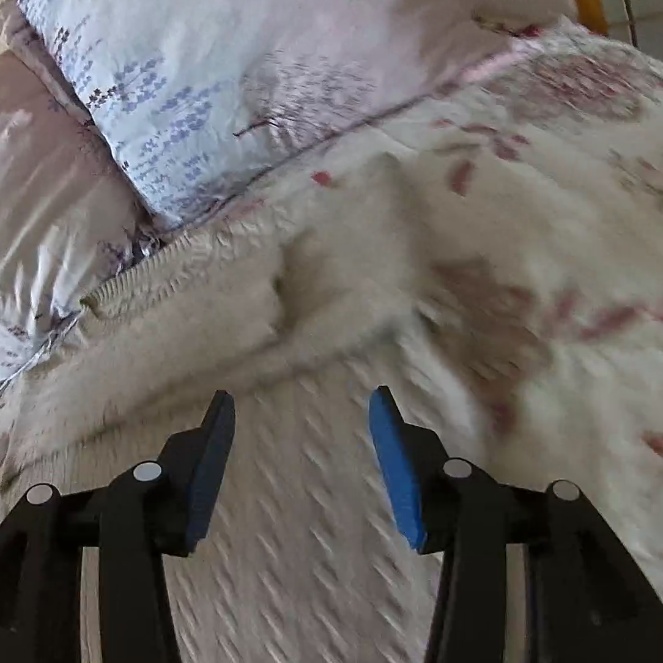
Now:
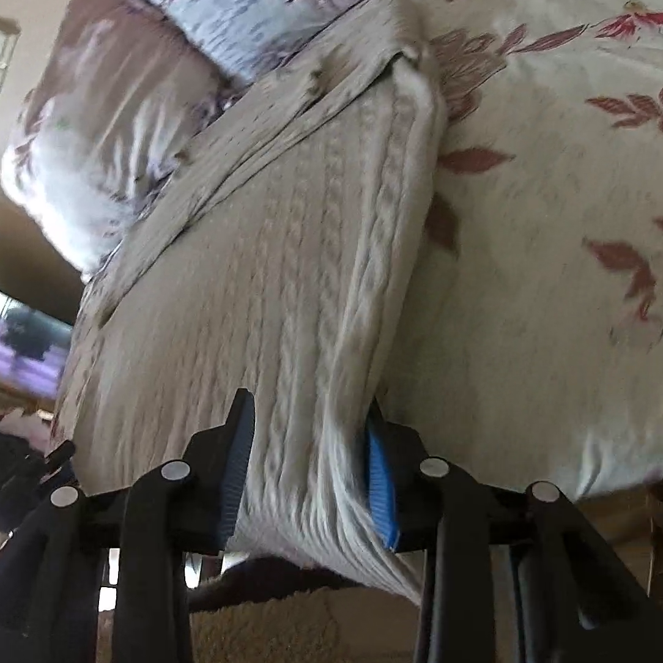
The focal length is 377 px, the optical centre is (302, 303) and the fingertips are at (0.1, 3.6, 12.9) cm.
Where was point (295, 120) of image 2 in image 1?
[250, 358]
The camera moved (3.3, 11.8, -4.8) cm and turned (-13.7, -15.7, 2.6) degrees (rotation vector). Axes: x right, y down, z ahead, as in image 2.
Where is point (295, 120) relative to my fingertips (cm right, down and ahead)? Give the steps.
Match in image 1: (250, 358)
Lens distortion: too large to triangulate
Estimated depth: about 26.1 cm
Right of the camera: about -0.5 cm
Down from the camera: about -13.8 cm
Offset = (right, down, depth) - fingertips = (-0.5, -13.8, 26.1) - (0.1, 3.6, 12.9) = (-0.6, -17.4, 13.2) cm
Between the fingers? no
